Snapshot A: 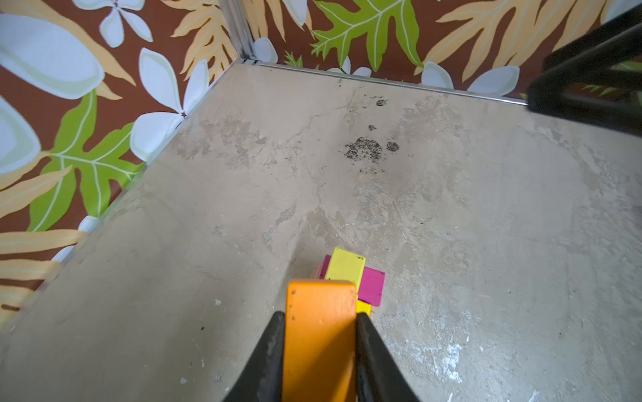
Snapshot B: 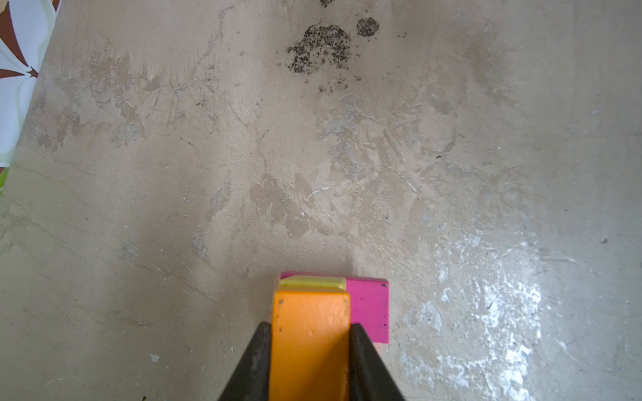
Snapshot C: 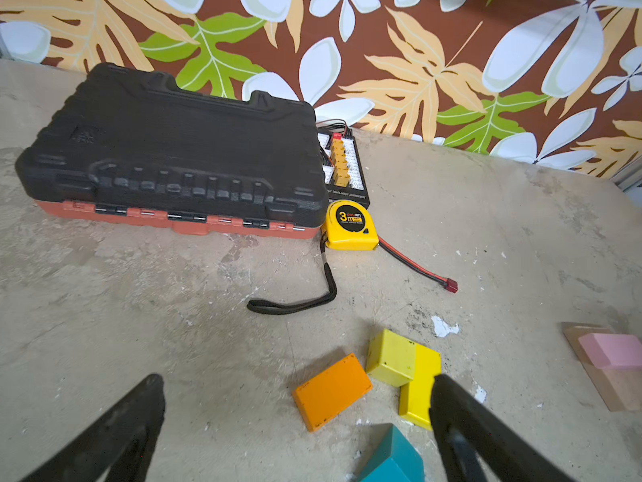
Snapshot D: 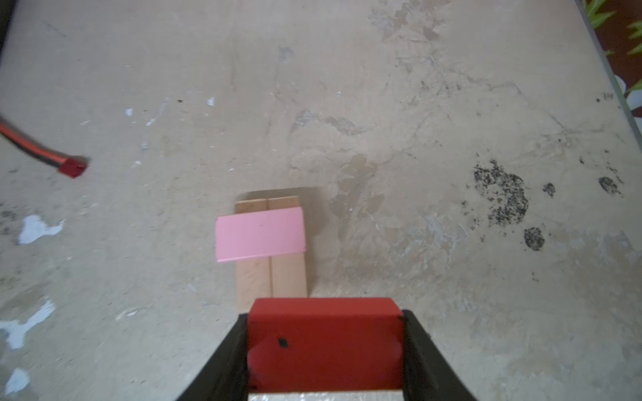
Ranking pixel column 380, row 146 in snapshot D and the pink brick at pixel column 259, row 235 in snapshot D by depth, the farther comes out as pixel column 380, row 146 in snapshot D.
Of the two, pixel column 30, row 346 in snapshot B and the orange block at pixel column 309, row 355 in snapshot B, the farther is pixel column 30, row 346 in snapshot B.
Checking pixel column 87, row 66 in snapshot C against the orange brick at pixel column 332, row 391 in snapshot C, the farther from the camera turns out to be pixel column 87, row 66 in snapshot C.
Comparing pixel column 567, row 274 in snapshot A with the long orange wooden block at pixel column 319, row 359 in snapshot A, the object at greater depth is pixel column 567, row 274 in snapshot A.
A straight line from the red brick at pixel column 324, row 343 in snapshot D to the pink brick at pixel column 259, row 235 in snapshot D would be 8 centimeters long.
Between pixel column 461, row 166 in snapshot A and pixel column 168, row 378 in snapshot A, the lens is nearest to pixel column 168, row 378 in snapshot A.
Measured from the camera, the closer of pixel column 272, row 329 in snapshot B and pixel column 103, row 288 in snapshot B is pixel column 272, row 329 in snapshot B.
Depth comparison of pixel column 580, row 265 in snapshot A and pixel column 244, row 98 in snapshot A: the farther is pixel column 244, row 98 in snapshot A.
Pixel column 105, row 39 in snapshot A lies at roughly 32 centimeters from the camera.
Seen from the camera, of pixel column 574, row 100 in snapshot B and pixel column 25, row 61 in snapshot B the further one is pixel column 25, row 61 in snapshot B.
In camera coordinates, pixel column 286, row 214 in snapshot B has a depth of 19 centimeters.
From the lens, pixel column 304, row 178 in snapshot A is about 33 centimeters away.
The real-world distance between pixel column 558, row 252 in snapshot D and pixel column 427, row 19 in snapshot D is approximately 25 centimeters.
